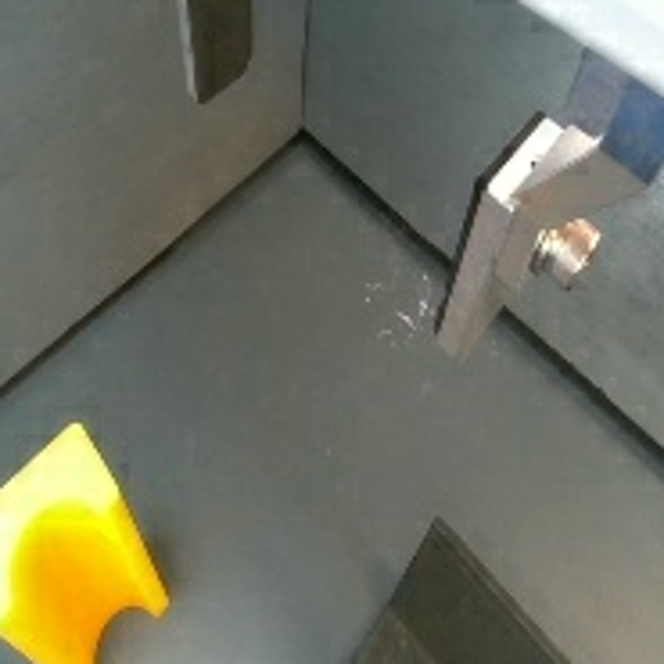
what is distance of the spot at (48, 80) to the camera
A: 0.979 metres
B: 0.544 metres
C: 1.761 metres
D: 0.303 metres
D
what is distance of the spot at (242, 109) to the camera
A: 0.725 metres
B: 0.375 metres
B
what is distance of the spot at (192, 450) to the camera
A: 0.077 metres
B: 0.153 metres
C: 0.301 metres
C
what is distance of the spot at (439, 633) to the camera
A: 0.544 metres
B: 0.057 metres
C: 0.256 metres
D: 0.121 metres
C
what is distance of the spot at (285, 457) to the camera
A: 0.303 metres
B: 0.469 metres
A
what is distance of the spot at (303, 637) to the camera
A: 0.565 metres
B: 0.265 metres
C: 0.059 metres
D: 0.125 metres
B
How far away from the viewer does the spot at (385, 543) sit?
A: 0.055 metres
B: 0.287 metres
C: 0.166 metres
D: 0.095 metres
B
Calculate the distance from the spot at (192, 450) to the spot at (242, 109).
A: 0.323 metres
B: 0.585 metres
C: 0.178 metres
C
